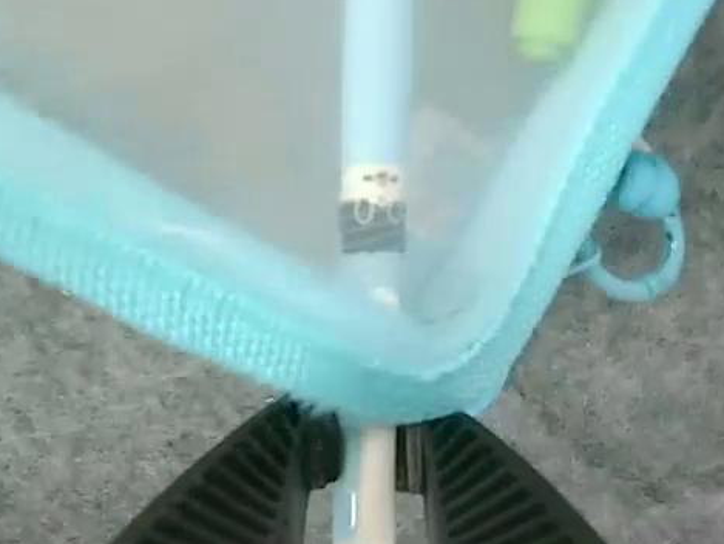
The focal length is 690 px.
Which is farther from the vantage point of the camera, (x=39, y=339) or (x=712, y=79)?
(x=39, y=339)

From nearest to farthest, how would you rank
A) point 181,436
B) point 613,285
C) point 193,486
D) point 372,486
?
point 193,486
point 372,486
point 613,285
point 181,436

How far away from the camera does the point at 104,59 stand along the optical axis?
0.529 ft

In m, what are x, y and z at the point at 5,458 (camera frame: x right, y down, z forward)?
(-0.109, 0.057, 0.224)

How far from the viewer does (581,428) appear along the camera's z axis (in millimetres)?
204

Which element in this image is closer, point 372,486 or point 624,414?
point 372,486

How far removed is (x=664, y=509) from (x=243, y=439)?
16.2cm

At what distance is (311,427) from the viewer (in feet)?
0.374

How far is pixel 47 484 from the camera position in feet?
0.742

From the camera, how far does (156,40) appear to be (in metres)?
0.160

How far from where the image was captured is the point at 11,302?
0.203 m

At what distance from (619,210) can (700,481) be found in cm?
9.3

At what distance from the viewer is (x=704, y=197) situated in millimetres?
176

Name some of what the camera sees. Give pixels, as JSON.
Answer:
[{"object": "pen", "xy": [374, 105]}, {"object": "blue cord", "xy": [644, 187]}]

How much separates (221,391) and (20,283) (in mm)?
61

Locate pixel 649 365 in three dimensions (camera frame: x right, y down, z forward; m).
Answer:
(0.083, 0.027, 0.195)

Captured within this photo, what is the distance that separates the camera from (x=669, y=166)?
0.174m

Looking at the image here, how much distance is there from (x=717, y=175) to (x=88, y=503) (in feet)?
0.689
